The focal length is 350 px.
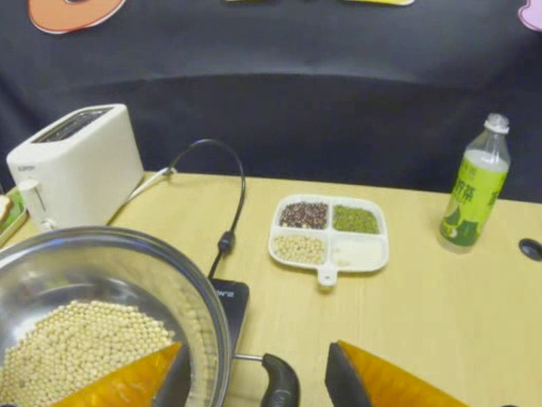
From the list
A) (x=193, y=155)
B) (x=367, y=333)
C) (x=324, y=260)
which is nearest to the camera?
(x=367, y=333)

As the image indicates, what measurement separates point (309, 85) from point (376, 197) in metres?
0.255

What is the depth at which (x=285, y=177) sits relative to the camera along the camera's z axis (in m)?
0.680

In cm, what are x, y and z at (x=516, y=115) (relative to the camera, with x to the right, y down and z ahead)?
(50.0, -21.0, 53.3)

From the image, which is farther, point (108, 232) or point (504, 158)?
point (504, 158)

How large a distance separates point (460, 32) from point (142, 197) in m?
0.662

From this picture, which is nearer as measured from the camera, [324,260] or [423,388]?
[423,388]

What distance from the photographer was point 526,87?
0.494 meters

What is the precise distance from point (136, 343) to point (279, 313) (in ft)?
0.523

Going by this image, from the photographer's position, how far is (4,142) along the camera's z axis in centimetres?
67.0

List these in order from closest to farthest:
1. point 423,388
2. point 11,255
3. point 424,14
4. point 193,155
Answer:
point 423,388
point 11,255
point 424,14
point 193,155

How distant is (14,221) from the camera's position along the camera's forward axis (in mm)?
417

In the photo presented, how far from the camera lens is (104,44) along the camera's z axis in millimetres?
543

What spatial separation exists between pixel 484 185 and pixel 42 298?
49.6 centimetres

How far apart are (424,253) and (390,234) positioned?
0.059 metres

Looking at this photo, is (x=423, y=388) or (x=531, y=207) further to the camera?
(x=531, y=207)

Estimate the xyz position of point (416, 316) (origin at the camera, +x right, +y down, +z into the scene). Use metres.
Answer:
(0.164, 0.140, 0.332)

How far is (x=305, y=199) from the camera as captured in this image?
501 millimetres

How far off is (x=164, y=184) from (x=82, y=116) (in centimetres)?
19.4

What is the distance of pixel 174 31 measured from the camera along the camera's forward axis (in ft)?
1.753

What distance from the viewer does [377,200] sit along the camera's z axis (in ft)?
1.735

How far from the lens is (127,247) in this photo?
248 mm

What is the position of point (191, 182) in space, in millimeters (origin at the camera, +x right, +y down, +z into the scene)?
(-135, -42, 563)
